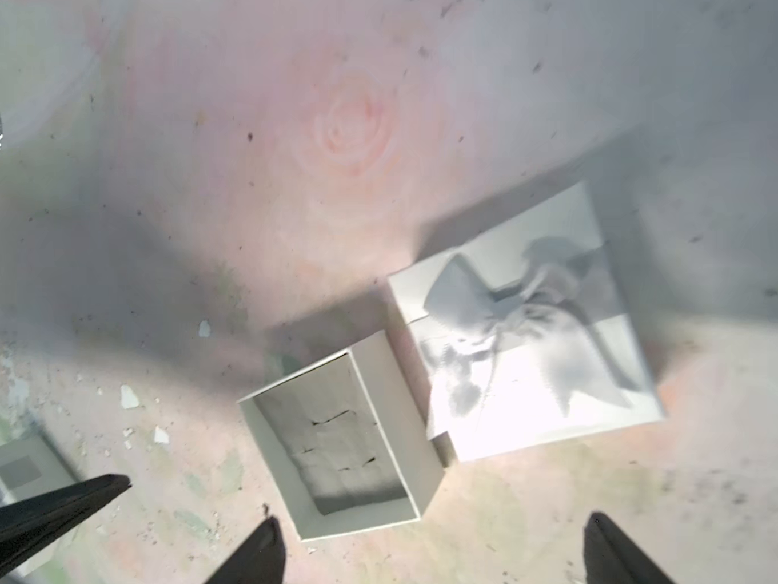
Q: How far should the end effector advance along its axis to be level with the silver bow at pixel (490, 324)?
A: Looks like 57 mm.
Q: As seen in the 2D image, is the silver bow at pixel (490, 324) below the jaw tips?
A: No.
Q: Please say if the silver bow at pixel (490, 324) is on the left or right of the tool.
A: The answer is right.
